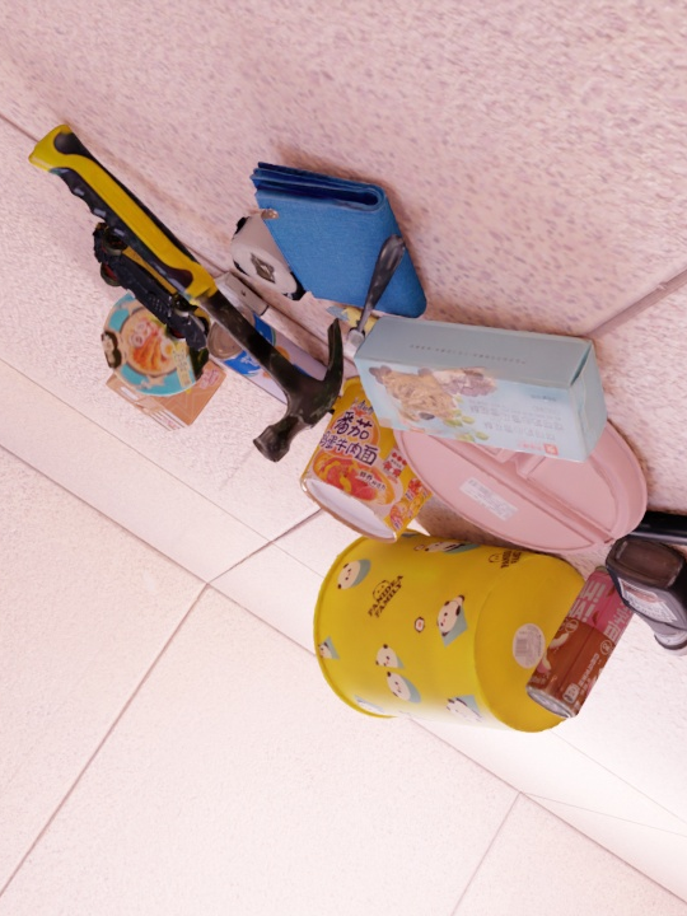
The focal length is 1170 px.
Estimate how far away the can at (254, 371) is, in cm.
107.1
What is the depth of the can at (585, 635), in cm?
115.7
